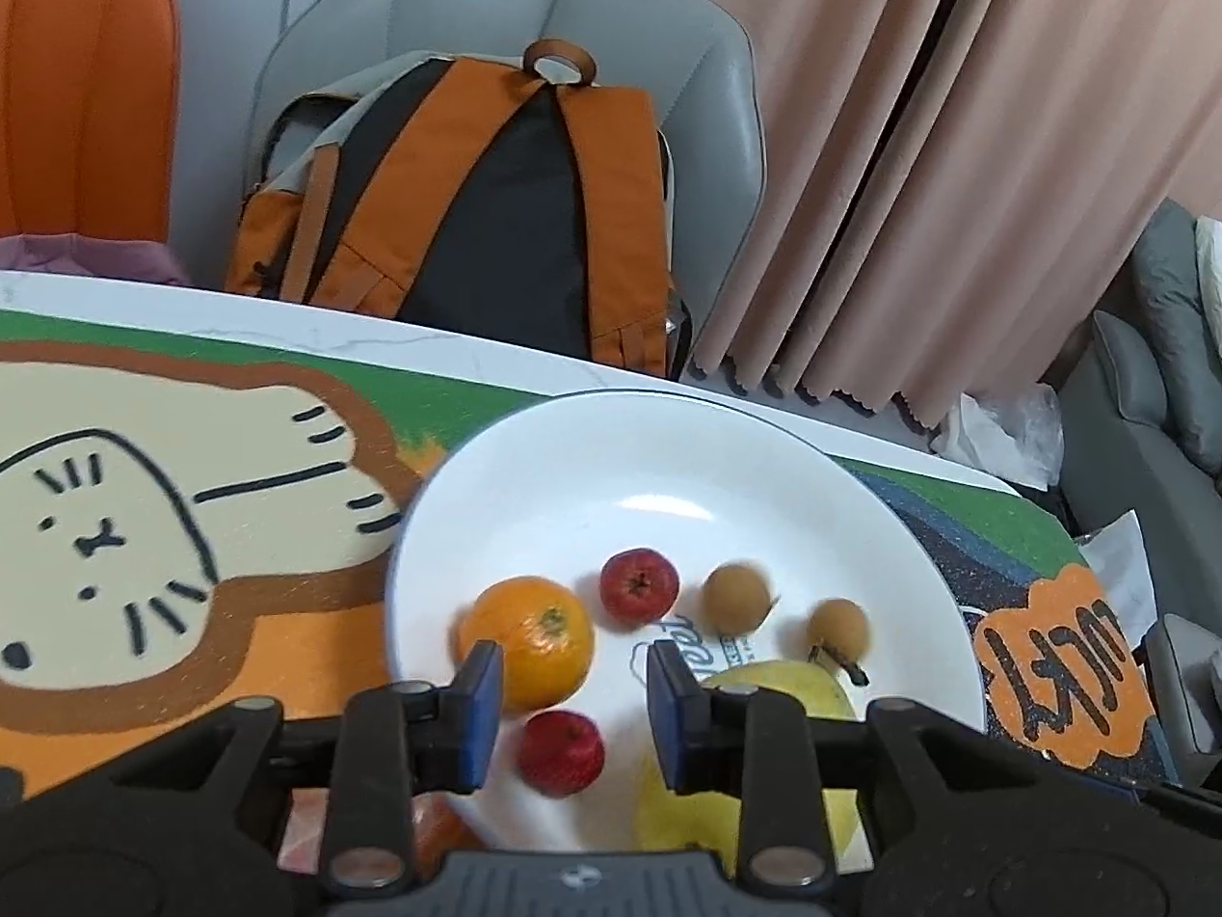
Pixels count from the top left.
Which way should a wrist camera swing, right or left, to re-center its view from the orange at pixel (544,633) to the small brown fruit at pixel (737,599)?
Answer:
Right
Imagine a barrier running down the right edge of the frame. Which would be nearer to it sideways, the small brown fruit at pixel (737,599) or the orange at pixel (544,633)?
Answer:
The small brown fruit
